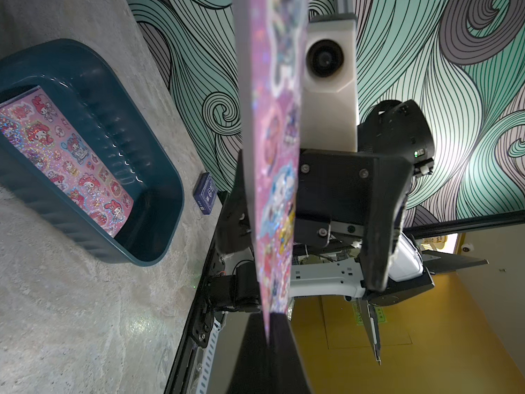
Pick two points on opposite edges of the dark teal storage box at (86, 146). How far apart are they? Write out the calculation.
Actual span ~ 16.4 cm
Edges: (35, 210), (128, 96)
Span in pixels = sqrt((128 - 35)**2 + (210 - 96)**2) = 147 px
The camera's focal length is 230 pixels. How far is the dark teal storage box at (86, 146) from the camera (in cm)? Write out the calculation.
Depth = focal length * actual span / span in pixels = 230 * 16.4 / 147 = 25.7 cm
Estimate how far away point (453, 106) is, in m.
0.591
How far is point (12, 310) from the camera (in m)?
0.215
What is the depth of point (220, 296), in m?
0.512
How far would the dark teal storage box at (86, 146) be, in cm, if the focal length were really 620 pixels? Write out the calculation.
Depth = focal length * actual span / span in pixels = 620 * 16.4 / 147 = 69.2 cm
